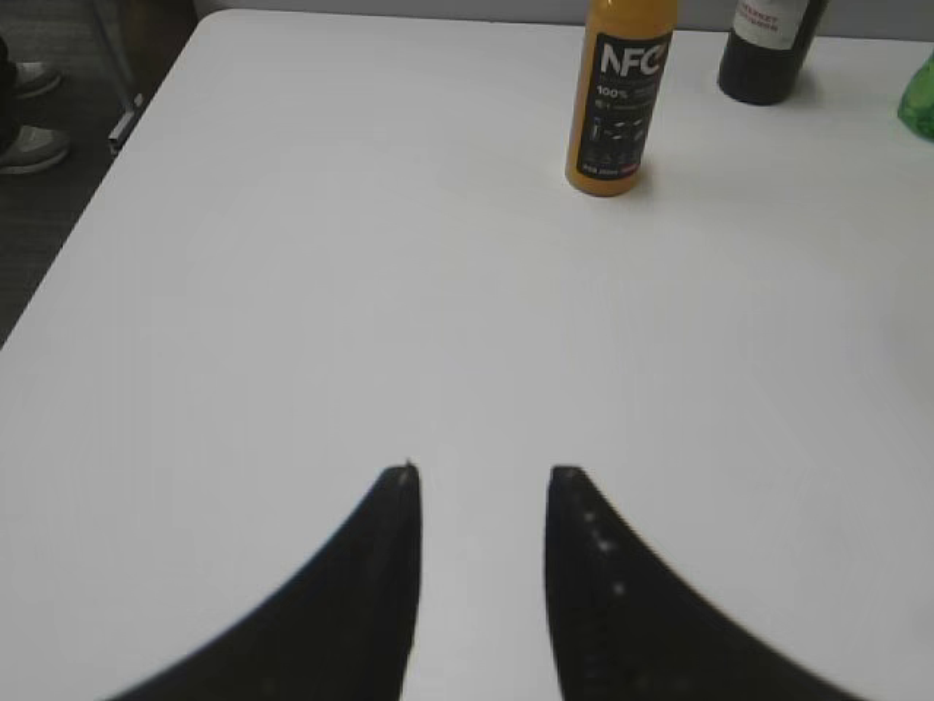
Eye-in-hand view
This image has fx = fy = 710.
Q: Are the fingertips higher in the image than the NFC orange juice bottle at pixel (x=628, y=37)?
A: No.
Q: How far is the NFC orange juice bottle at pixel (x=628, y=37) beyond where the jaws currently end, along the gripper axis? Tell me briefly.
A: Still 35.4 cm.
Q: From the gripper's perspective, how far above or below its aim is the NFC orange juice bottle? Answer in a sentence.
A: Shift 8.5 cm up to line up.
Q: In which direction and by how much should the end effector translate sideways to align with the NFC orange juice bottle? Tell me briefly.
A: Estimate: 8.8 cm right.
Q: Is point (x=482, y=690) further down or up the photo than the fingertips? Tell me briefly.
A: Point (x=482, y=690) is further down in the photo.
